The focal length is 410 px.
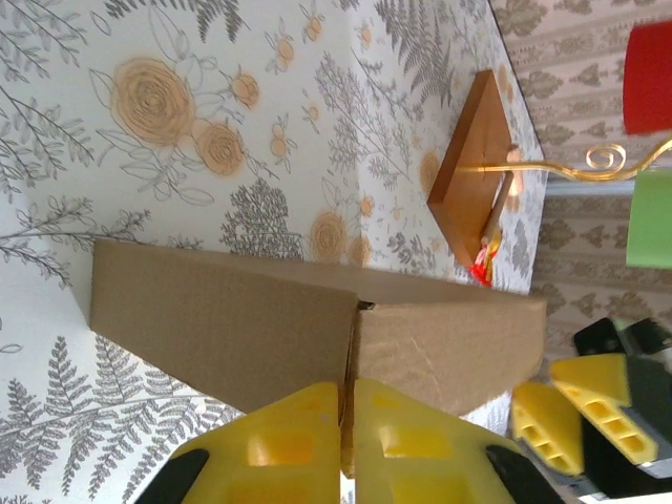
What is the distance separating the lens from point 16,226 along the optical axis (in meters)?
0.15

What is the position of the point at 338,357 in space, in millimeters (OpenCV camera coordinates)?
(0, 24, 95)

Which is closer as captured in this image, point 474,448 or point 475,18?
point 474,448

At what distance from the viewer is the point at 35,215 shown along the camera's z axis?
159mm

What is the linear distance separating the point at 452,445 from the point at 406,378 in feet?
0.16

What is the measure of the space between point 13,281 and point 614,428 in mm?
300

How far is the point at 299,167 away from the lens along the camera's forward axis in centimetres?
27.3

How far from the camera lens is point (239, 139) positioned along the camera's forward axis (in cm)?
23.3

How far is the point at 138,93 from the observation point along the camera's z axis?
187 mm

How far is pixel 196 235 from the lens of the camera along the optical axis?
0.22 meters

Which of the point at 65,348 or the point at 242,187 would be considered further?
the point at 242,187

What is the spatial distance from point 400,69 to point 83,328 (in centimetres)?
31.7

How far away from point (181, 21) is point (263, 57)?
0.05m

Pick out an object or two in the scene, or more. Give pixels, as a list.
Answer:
- red glass (648, 63)

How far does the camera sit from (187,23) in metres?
0.20

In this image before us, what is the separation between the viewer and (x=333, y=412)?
0.08 meters

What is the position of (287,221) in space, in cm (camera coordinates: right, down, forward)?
(-3.4, -2.1, 26.7)
